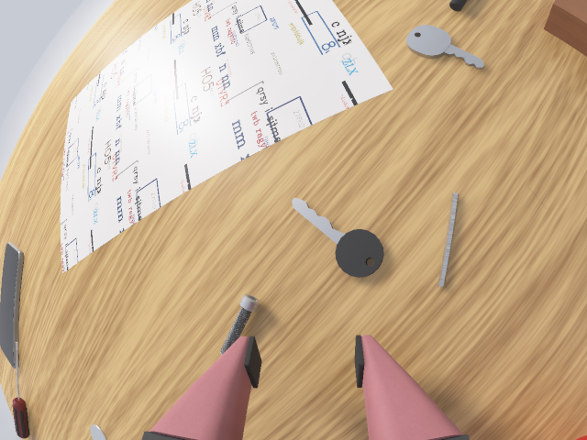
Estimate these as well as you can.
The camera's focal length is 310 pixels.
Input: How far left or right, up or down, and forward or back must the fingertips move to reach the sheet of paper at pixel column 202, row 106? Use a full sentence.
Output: Travel 74 millimetres to the left, 77 millimetres up and 126 millimetres forward.
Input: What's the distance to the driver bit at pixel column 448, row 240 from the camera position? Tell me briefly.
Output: Maybe 129 millimetres.
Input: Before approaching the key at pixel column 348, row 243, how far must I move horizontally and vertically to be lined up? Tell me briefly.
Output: You'd go 18 millimetres to the right and 23 millimetres up.
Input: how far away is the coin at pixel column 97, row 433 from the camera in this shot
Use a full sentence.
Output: The camera is 157 millimetres from the coin at pixel column 97, row 433.
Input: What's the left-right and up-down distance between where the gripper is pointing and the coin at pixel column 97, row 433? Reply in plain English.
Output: 179 millimetres to the left and 127 millimetres down to line up with the coin at pixel column 97, row 433.
